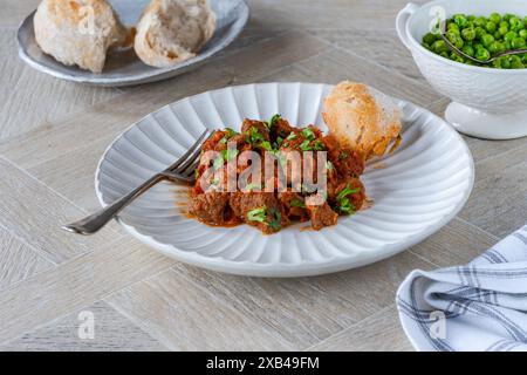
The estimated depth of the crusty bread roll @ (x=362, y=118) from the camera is 0.945 metres.
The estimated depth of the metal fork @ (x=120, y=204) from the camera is 0.880 metres.
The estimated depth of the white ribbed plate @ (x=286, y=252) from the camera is 0.872 metres.
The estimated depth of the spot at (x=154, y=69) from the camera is 1.130 metres.
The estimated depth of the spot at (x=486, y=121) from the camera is 1.038 metres.
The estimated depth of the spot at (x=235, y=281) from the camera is 0.876 metres.
